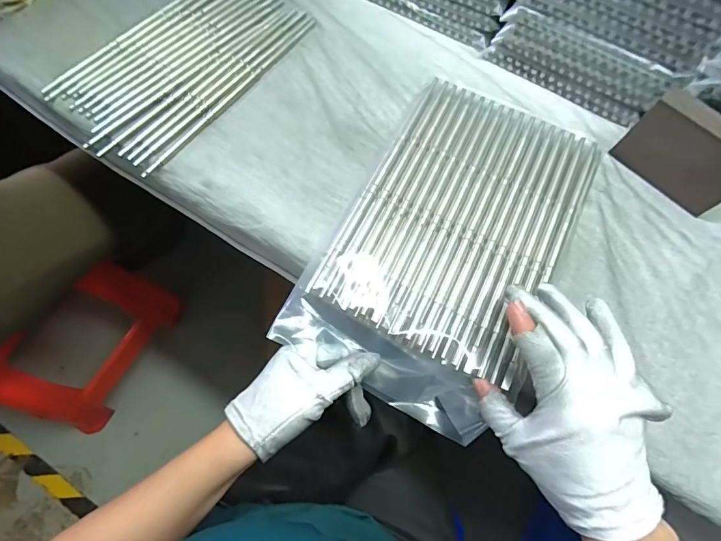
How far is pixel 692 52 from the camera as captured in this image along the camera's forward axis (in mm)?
383

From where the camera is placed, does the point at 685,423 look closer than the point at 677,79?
Yes

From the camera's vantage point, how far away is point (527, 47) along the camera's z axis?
0.449 meters

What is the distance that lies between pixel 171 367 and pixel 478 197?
101.6 cm

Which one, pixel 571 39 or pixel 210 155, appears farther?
pixel 571 39

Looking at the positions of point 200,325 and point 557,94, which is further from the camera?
point 200,325

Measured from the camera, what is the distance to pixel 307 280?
33.6 cm

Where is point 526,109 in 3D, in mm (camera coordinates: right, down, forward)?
(169, -167, 448)

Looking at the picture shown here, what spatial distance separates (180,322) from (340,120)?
35.10 inches

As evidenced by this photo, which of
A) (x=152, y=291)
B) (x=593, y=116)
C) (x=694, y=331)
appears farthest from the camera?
(x=152, y=291)

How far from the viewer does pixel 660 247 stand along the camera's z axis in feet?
1.316

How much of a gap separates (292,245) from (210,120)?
0.520 feet

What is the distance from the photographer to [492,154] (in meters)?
0.403

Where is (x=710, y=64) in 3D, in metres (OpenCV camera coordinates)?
(0.288, -0.171, 0.377)

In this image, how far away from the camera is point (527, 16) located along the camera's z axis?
42.1 centimetres

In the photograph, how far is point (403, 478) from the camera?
0.424m

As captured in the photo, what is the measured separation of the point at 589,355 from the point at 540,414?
50 millimetres

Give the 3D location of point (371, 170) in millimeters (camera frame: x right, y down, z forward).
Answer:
(8, -95, 394)

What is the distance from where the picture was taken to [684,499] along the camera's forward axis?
12.58 inches

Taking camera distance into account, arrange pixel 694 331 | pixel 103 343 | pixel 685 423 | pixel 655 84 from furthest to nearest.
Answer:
1. pixel 103 343
2. pixel 655 84
3. pixel 694 331
4. pixel 685 423

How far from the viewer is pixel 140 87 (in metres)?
0.393

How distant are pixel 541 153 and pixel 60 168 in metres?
0.593

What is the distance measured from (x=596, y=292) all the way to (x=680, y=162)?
15.3cm
